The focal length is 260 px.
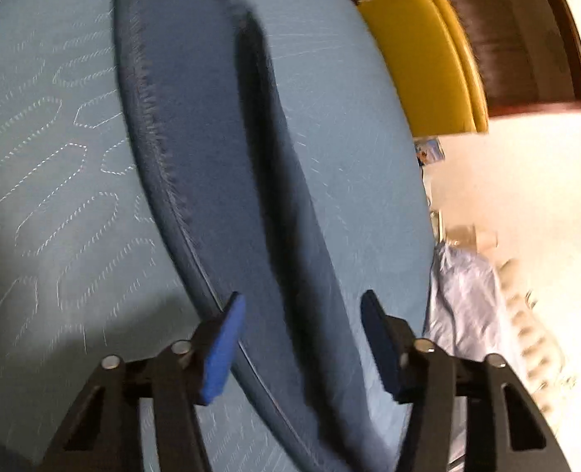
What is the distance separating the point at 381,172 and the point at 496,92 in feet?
9.265

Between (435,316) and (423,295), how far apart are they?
121 mm

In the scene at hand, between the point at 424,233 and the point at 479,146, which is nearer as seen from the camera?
the point at 424,233

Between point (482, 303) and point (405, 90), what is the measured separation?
116.8 centimetres

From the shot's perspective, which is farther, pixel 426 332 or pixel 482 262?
pixel 482 262

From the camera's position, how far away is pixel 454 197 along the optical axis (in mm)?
1923

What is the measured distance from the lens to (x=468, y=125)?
1.010 m

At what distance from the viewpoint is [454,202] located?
1.946 meters

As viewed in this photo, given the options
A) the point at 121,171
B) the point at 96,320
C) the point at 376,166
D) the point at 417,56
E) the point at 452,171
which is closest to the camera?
the point at 96,320

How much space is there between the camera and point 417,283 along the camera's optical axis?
38.59 inches

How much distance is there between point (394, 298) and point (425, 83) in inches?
41.80

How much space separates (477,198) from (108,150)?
7.922 ft

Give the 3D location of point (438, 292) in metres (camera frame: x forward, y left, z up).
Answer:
(1.102, -0.712, -0.275)

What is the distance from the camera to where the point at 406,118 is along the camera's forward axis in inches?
48.20

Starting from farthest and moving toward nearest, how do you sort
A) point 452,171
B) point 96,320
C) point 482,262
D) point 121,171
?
point 452,171 > point 482,262 > point 121,171 > point 96,320

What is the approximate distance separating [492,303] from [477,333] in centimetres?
27.3

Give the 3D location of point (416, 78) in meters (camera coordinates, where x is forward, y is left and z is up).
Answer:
(1.027, -0.620, 0.797)

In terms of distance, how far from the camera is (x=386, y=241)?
26.43 inches

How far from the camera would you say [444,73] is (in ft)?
2.982

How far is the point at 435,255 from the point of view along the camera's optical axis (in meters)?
1.407

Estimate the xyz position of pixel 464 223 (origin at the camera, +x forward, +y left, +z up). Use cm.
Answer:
(200.1, -157.8, 11.9)

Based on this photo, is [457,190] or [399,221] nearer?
[399,221]

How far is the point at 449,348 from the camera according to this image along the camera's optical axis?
83.2cm
